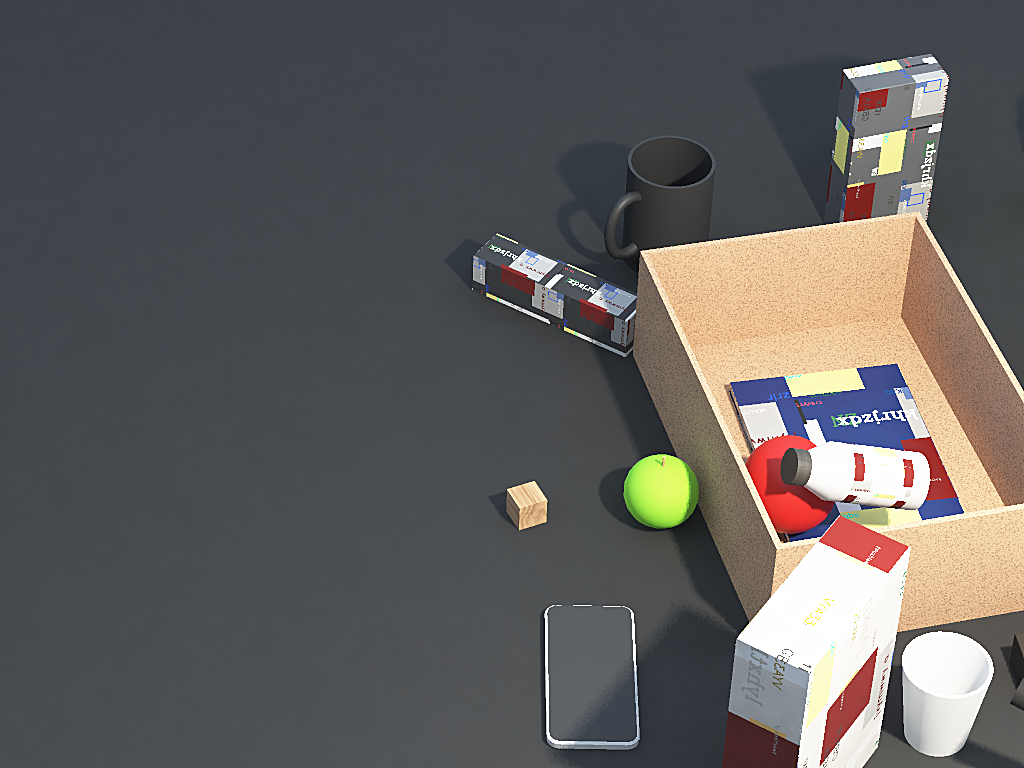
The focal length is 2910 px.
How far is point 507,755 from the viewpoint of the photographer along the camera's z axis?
2.262m

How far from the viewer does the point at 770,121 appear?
2896mm

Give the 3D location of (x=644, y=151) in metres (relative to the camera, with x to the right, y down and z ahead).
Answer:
(0.123, -0.215, 2.692)

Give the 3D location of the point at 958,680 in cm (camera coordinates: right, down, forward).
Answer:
(35.0, 23.3, 228.2)

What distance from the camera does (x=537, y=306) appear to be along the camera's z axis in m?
2.648

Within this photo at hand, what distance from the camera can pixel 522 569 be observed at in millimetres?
2415

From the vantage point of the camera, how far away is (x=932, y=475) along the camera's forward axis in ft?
8.183

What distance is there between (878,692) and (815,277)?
0.516 metres

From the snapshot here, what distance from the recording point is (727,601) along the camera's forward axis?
239.4 cm

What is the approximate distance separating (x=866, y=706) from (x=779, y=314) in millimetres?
528

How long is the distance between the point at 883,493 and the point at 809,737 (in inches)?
12.64

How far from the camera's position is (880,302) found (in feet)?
8.701

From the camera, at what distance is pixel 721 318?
102.95 inches

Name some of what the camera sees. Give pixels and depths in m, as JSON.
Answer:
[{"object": "box", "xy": [886, 139], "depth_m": 2.678}, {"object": "phone", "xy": [591, 677], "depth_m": 2.315}]

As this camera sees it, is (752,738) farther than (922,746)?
No

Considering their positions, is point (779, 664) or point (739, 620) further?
point (739, 620)

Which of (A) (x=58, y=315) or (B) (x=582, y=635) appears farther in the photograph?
(A) (x=58, y=315)

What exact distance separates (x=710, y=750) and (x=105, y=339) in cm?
70.7
